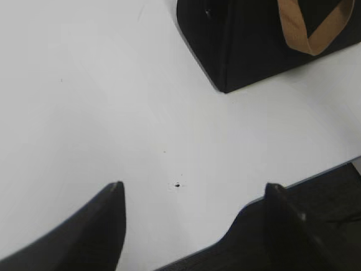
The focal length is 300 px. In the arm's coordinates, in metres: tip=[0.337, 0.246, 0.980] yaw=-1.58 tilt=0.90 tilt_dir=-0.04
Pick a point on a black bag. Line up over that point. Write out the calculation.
Black bag: pixel (249, 40)
Going straight down, the gripper lands at: (182, 270)
Offset right in the picture ≈ 0.074 m
Offset up in the picture ≈ 0.238 m
Picture right, in the arm's axes = (cos(yaw), sin(yaw)) = (cos(-1.58), sin(-1.58)) = (-0.009, -1.000)
Picture up, in the arm's axes = (-sin(yaw), cos(yaw)) = (1.000, -0.009)
Move = offset right × picture right + offset up × picture up = 0.074 × (-0.009, -1.000) + 0.238 × (1.000, -0.009) = (0.237, -0.076) m
Target = tip + move = (0.337, 0.246) + (0.237, -0.076) = (0.574, 0.170) m
Length of the move = √(0.237² + (-0.076)²) = 0.249 m
Lined up to begin with (within 0.02 m)? 0.249 ≥ 0.02, so no
